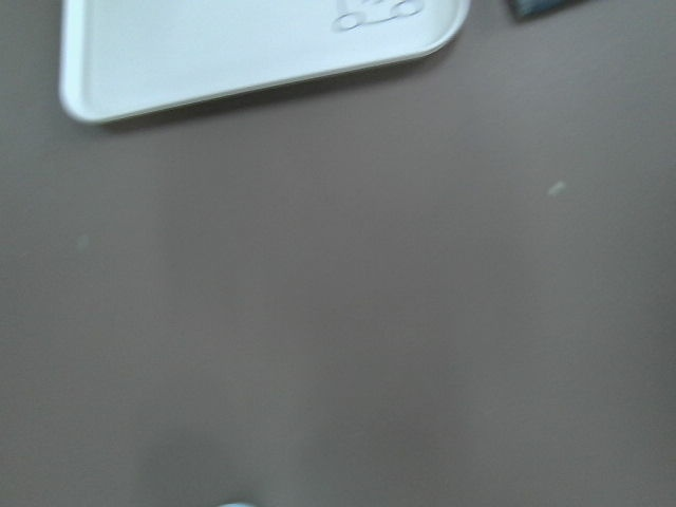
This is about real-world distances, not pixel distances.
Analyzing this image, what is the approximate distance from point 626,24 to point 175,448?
15.70 inches

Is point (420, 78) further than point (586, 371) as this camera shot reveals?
Yes

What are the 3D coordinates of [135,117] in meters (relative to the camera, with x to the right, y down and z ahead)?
(-0.156, -0.103, 0.375)

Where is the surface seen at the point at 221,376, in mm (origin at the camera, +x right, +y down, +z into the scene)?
(-79, 84, 328)

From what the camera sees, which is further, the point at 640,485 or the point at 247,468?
the point at 247,468

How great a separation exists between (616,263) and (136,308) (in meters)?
0.315

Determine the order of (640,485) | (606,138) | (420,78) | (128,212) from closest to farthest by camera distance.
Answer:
(640,485) → (606,138) → (420,78) → (128,212)

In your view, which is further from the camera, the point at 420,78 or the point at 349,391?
the point at 420,78

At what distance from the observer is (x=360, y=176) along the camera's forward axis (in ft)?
1.075

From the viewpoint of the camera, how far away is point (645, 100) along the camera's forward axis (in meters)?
0.295

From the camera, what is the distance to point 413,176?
0.320m

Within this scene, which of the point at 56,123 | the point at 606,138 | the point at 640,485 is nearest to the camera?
the point at 640,485

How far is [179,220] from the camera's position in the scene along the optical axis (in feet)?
1.157

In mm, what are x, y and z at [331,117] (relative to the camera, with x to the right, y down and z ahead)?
(-6, -93, 339)

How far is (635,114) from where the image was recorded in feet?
0.968

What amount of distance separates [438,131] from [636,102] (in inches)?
4.66

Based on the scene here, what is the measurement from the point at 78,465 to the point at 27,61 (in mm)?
326

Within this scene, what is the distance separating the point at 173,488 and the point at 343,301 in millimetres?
168

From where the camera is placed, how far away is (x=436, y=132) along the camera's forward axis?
321 millimetres

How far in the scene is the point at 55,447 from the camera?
0.346 metres

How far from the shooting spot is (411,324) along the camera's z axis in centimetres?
30.6

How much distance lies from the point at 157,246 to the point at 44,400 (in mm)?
139

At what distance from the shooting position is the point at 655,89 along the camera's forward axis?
29.5 cm
